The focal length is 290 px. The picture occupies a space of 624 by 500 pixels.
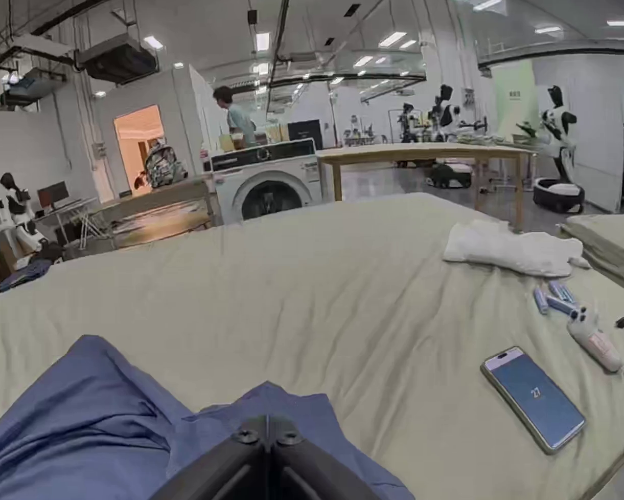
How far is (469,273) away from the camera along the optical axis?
53.9 cm

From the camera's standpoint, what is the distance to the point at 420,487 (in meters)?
0.20

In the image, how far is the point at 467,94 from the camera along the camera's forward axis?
545.3 centimetres

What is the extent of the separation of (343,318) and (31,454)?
0.53 meters

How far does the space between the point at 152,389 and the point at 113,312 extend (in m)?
0.33

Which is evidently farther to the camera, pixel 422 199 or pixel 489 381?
pixel 422 199

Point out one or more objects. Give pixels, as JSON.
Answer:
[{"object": "phone", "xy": [532, 398]}]

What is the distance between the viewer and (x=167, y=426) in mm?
264

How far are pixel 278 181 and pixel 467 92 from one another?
6.22 metres

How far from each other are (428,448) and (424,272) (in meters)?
0.38

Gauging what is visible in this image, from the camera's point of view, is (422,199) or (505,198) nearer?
(422,199)

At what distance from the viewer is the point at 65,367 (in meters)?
0.36

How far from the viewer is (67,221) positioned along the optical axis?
424.0 centimetres

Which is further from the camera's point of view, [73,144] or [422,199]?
[73,144]

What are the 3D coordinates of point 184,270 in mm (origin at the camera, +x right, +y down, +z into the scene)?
(-334, 50, 710)

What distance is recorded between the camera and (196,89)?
571.0cm

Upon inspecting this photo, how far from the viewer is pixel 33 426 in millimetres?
233

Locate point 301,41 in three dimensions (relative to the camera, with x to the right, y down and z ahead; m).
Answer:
(-0.061, -5.950, 7.014)
